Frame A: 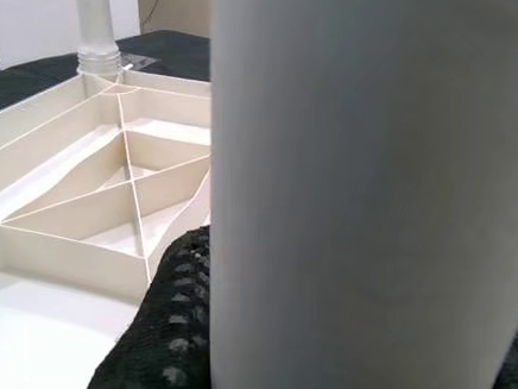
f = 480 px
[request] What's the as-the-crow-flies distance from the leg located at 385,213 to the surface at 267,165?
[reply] 1.4 cm
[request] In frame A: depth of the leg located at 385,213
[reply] 5.1 cm
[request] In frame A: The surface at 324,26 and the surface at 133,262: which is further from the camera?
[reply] the surface at 133,262
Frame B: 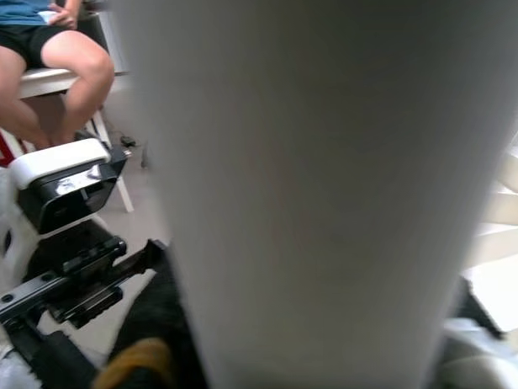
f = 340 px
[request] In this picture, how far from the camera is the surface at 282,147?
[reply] 5.0 cm
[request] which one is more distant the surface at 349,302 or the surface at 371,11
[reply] the surface at 349,302
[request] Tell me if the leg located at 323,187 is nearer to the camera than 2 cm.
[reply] no
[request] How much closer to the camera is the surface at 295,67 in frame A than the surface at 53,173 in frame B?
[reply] 9.4 cm
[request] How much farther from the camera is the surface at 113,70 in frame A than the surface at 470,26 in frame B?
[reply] 40.9 cm
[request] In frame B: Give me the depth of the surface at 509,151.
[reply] 5.2 cm
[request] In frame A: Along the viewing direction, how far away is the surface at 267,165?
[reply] 5.3 cm
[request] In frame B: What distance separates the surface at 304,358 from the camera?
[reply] 7.0 cm
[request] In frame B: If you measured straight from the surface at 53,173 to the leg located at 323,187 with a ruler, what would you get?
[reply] 13.2 cm
